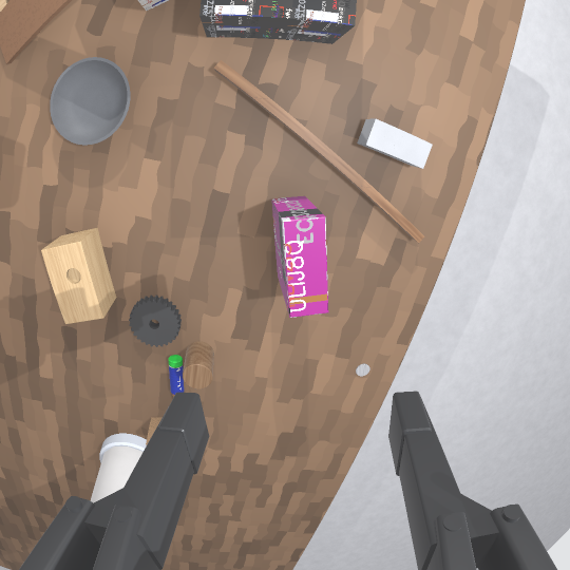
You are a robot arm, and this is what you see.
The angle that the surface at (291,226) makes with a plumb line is 88°.
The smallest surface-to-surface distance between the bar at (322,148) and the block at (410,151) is 0.025 meters.
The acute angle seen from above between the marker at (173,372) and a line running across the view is 84°.
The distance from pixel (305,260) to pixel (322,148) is 0.119 meters.
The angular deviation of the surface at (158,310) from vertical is 90°.
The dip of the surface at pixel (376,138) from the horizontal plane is 1°.
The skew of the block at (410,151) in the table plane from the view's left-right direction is 18°.
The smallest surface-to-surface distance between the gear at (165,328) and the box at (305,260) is 0.115 meters.
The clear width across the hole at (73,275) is 0.016 meters.
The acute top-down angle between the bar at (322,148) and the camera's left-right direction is 39°.
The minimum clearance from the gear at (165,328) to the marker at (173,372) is 0.019 meters.
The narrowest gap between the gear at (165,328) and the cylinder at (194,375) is 0.020 meters.
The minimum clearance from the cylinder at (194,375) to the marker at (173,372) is 0.004 meters.
